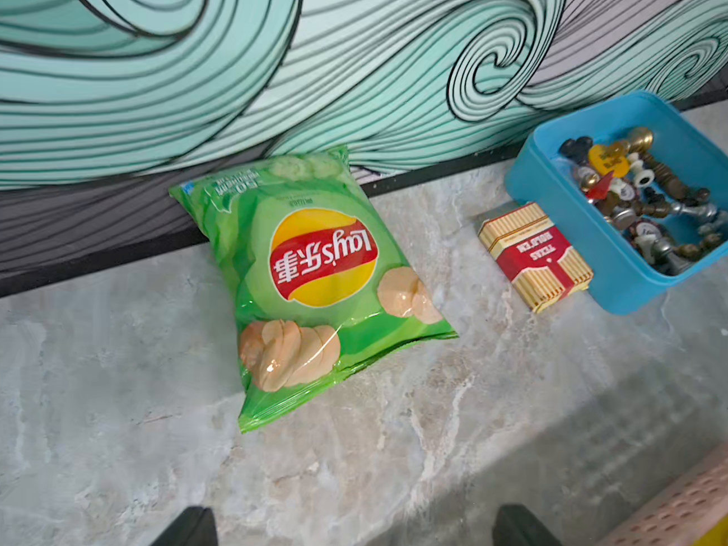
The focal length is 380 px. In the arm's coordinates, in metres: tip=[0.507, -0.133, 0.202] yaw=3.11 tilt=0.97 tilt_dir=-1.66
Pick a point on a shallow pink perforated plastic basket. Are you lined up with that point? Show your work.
Shallow pink perforated plastic basket: at (696, 493)
Going straight down, the gripper lands at: (333, 528)
Offset right in the picture ≈ 0.244 m
Offset up in the picture ≈ 0.018 m
Picture right, in the arm's axes = (cos(yaw), sin(yaw)) = (cos(3.11), sin(3.11)) = (-1.000, 0.032)
Picture up, in the arm's axes = (-sin(yaw), cos(yaw)) = (-0.032, -1.000)
Move = offset right · picture right + offset up · picture up = 0.244 · (-1.000, 0.032) + 0.018 · (-0.032, -1.000) = (-0.245, -0.010) m
Target = tip + move = (0.507, -0.133) + (-0.245, -0.010) = (0.262, -0.143) m
Distance to move = √((-0.245)² + (-0.010)²) = 0.245 m
Lined up (within 0.02 m)? 0.245 ≥ 0.02, so no
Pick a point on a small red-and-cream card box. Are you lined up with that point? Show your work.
Small red-and-cream card box: at (536, 253)
Going straight down, the gripper lands at: (333, 528)
Offset right in the picture ≈ 0.187 m
Offset up in the picture ≈ 0.213 m
Picture right, in the arm's axes = (cos(yaw), sin(yaw)) = (cos(3.11), sin(3.11)) = (-1.000, 0.032)
Picture up, in the arm's axes = (-sin(yaw), cos(yaw)) = (-0.032, -1.000)
Move = offset right · picture right + offset up · picture up = 0.187 · (-1.000, 0.032) + 0.213 · (-0.032, -1.000) = (-0.194, -0.207) m
Target = tip + move = (0.507, -0.133) + (-0.194, -0.207) = (0.313, -0.340) m
Distance to move = √((-0.194)² + (-0.207)²) = 0.284 m
Lined up (within 0.02 m)? 0.284 ≥ 0.02, so no
